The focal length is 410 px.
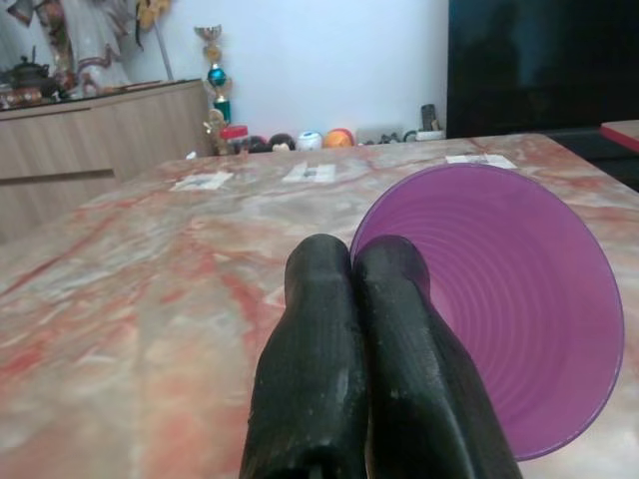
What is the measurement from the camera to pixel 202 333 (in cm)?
33.0

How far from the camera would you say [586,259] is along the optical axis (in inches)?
4.59

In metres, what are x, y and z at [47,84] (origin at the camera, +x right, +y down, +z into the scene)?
(-0.737, -0.414, 1.072)

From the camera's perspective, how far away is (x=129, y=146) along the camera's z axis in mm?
1051

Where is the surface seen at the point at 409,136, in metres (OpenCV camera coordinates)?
(0.293, -0.352, 1.383)

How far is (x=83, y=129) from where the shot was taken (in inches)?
37.67

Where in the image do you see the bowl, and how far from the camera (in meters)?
(499, 300), 0.137 meters

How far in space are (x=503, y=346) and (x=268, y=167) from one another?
733mm

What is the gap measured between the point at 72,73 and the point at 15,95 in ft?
0.798

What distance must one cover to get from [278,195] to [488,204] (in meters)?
0.538

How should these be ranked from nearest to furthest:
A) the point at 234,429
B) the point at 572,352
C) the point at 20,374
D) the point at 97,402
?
the point at 572,352, the point at 234,429, the point at 97,402, the point at 20,374

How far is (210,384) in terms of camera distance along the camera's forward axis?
10.82 inches

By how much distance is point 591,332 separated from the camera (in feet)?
0.362

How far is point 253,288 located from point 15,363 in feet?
0.647

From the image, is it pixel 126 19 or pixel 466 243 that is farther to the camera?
pixel 126 19

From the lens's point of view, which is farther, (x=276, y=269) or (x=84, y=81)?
(x=84, y=81)

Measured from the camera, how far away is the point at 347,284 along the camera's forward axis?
0.082 metres

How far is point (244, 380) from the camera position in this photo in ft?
0.903
